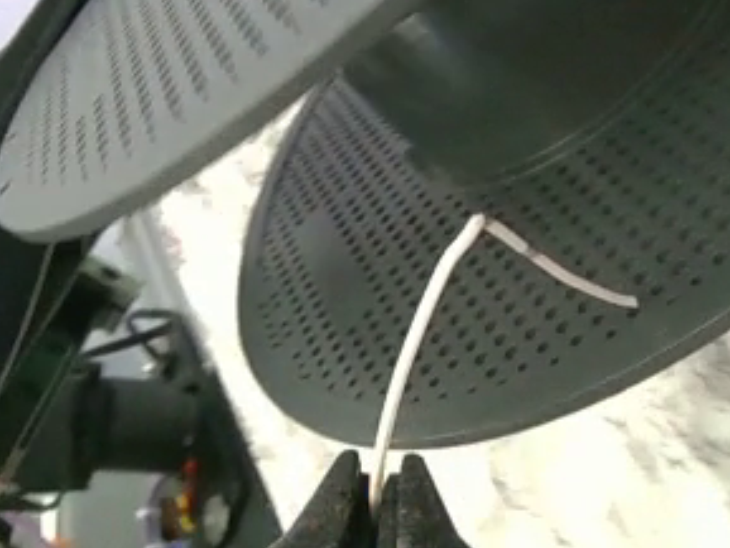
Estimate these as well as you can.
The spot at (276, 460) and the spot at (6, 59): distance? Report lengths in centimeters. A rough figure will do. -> roughly 36cm
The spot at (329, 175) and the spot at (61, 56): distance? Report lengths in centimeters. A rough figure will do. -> roughly 7cm
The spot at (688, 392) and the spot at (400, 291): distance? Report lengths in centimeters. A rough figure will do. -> roughly 15cm
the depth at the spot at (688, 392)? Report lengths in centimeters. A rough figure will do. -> roughly 30cm
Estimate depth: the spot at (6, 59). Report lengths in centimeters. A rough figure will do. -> roughly 24cm
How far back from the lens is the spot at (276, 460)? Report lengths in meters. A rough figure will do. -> roughly 0.56m
